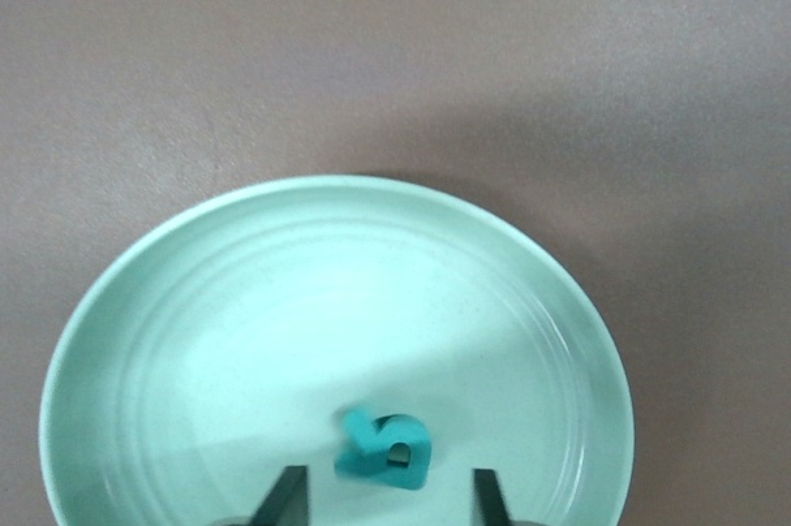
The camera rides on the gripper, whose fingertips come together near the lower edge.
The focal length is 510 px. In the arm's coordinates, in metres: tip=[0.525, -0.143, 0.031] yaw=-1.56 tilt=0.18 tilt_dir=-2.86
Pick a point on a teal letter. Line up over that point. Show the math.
Teal letter: at (382, 449)
Spot straight below the gripper: (390, 468)
Error right in the image ≈ -0.003 m
Error up in the image ≈ 0.008 m
Image right, in the arm's axes = (cos(yaw), sin(yaw)) = (cos(-1.56), sin(-1.56)) = (0.011, -1.000)
Image up, in the arm's axes = (-sin(yaw), cos(yaw)) = (1.000, 0.011)
Move = error right · image right + error up · image up = -0.003 · (0.011, -1.000) + 0.008 · (1.000, 0.011) = (0.008, 0.003) m
New position = tip + move = (0.525, -0.143) + (0.008, 0.003) = (0.533, -0.140) m
Distance to move = √(0.008² + 0.003²) = 0.009 m
Lined up already (within 0.02 m)? 0.009 < 0.02, so yes
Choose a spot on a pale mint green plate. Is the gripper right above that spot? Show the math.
Pale mint green plate: at (196, 339)
Spot straight below the gripper: (390, 468)
Error right in the image ≈ -0.068 m
Error up in the image ≈ 0.050 m
Image right, in the arm's axes = (cos(yaw), sin(yaw)) = (cos(-1.56), sin(-1.56)) = (0.011, -1.000)
Image up, in the arm's axes = (-sin(yaw), cos(yaw)) = (1.000, 0.011)
Move = error right · image right + error up · image up = -0.068 · (0.011, -1.000) + 0.050 · (1.000, 0.011) = (0.049, 0.069) m
New position = tip + move = (0.525, -0.143) + (0.049, 0.069) = (0.574, -0.074) m
Distance to move = √(0.049² + 0.069²) = 0.085 m
Lined up (within 0.02 m)? 0.085 ≥ 0.02, so no
